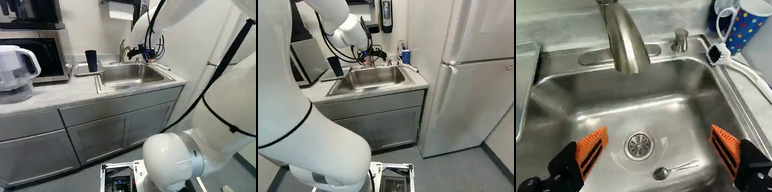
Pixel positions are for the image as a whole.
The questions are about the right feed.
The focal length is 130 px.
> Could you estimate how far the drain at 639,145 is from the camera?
approximately 49.0 centimetres
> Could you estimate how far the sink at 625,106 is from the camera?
approximately 55.3 centimetres
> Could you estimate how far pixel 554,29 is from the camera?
approximately 41.9 centimetres
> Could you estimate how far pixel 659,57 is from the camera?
approximately 42.6 centimetres
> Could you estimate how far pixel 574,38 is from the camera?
approximately 45.1 centimetres
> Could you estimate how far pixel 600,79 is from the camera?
approximately 44.4 centimetres
